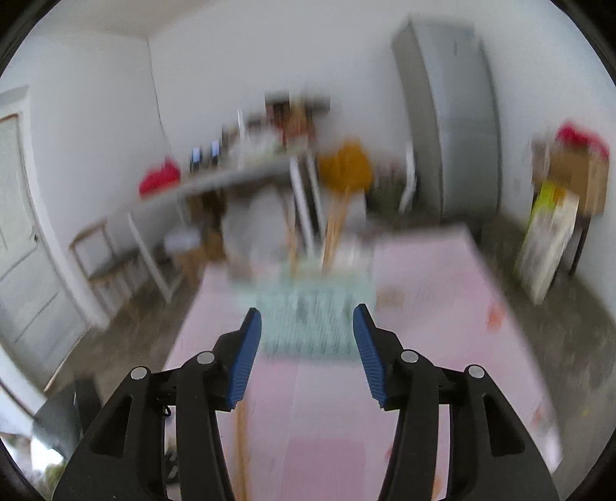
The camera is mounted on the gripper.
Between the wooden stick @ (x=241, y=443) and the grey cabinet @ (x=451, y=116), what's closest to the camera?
The wooden stick
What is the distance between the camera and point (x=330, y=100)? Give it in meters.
About 1.786 m
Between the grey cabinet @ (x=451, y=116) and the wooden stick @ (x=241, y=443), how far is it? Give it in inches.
About 76.4 in
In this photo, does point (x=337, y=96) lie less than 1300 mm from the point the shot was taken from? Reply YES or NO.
NO
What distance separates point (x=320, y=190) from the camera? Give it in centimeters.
About 180.8 cm
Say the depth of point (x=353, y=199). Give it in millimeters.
About 1758 mm
